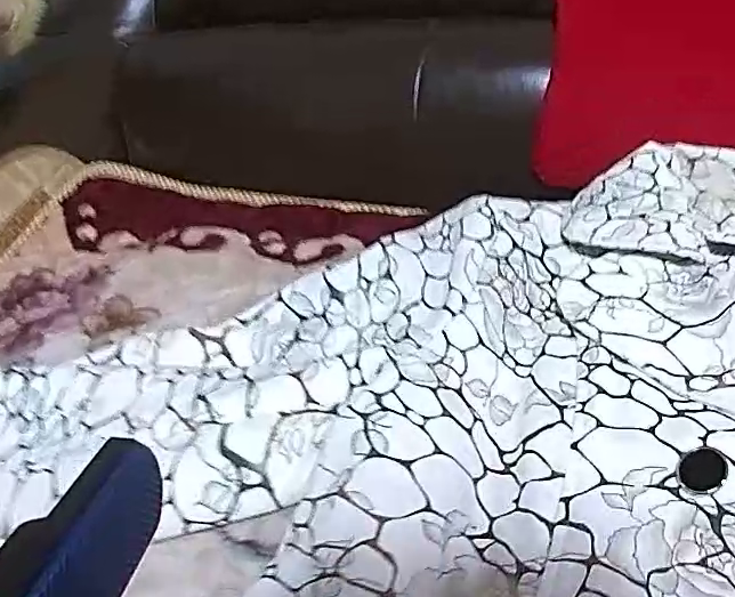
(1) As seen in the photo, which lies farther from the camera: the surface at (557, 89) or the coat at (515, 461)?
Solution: The surface at (557, 89).
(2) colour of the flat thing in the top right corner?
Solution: bright red
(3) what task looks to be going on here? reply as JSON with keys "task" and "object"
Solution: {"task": "probably handling or folding fabric", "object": "patterned cloth or garment"}
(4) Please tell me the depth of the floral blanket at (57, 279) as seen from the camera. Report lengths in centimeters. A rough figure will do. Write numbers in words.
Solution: Fifty-six centimetres.
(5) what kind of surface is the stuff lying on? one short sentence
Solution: It's lying on a flower-patterned cover with a decorative border, next to dark, shiny leather-like upholstery.
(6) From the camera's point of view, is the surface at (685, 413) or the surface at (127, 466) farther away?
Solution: The surface at (685, 413).
